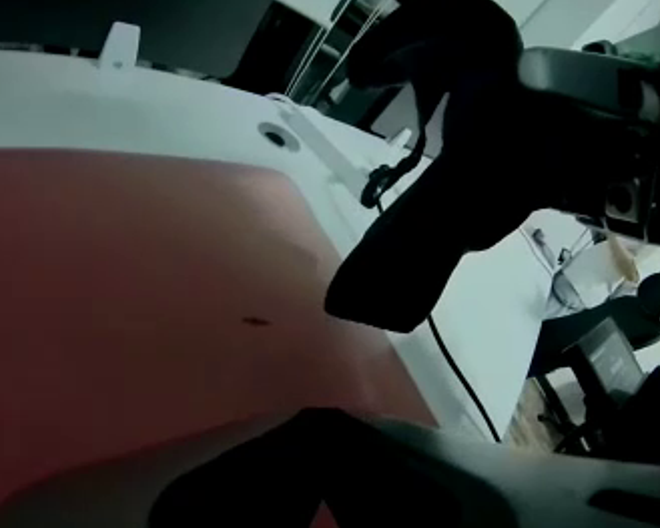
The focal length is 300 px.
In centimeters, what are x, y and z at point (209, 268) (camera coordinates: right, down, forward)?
(-8.6, 0.3, 20.7)

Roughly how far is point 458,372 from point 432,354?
0.035 metres

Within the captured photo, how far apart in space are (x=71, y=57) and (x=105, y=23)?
58mm

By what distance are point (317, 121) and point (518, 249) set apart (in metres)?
0.797

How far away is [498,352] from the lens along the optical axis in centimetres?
40.5

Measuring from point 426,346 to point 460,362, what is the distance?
0.196 ft

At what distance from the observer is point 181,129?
0.281 m

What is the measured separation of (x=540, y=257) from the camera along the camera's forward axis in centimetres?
115.6

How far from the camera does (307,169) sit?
0.388 m

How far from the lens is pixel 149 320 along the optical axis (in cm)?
15.9

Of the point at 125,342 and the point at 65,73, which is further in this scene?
the point at 65,73

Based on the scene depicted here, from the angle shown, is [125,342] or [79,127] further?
[79,127]

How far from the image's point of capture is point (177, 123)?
28.3 centimetres

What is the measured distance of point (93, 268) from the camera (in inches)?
6.02

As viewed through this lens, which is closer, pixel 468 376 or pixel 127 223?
pixel 127 223

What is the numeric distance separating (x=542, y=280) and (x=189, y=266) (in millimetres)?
1107

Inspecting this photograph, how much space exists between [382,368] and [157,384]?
0.583 ft

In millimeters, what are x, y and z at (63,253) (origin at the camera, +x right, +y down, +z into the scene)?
(-159, -6, 145)

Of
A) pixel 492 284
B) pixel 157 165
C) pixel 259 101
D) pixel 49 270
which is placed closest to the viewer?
pixel 49 270

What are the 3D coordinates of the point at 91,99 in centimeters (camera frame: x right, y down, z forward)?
(-23.1, -16.1, 22.5)

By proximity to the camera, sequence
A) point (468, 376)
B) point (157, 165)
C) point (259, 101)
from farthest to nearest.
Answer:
point (259, 101), point (468, 376), point (157, 165)

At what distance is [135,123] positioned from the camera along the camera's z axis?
0.245m

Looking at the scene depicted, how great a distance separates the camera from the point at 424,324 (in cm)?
33.1
